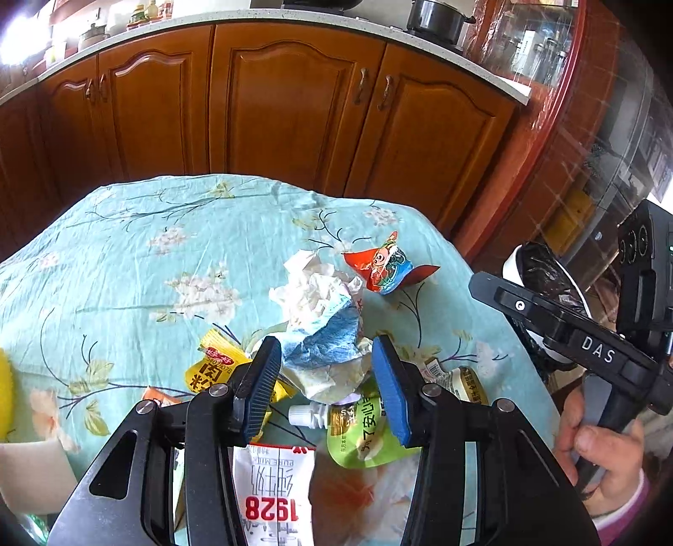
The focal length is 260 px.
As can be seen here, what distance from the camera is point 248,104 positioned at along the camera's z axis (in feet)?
1.950

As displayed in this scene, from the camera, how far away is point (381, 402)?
14.1 cm

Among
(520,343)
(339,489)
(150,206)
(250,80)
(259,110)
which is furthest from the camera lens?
(259,110)

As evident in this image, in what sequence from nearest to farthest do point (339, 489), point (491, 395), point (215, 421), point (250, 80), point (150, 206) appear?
point (215, 421), point (339, 489), point (491, 395), point (150, 206), point (250, 80)

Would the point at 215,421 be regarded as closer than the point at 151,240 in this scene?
Yes

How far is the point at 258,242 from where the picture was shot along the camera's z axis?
10.36 inches

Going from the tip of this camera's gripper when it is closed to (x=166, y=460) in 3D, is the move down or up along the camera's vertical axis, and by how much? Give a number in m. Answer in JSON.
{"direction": "down", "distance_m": 0.019}

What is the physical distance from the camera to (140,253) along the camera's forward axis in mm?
221

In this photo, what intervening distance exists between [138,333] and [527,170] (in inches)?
36.91

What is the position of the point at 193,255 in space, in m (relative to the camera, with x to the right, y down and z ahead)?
(-0.129, -0.021, 0.235)

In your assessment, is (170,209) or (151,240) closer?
(151,240)

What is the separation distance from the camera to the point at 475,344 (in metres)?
0.225

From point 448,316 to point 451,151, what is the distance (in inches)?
26.73

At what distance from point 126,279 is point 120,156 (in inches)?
33.28

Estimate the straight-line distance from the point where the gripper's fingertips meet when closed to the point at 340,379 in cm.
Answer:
2.3

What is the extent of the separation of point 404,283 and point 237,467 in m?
0.208

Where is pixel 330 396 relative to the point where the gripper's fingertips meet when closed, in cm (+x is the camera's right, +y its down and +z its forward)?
(0.4, 3.3, 0.6)

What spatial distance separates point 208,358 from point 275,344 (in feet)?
0.177

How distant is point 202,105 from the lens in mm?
579

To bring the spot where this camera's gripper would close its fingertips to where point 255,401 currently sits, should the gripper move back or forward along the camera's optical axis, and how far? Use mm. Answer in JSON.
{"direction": "back", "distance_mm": 52}

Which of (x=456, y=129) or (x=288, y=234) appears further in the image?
(x=456, y=129)

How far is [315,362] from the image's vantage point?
130mm

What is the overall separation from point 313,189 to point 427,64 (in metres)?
0.542

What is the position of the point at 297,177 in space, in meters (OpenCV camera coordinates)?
(-0.086, -0.314, 0.786)

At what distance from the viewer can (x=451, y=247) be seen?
0.316 metres

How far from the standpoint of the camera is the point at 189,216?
1.163 feet

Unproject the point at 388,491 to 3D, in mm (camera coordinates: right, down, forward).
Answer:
(45, 150, 131)
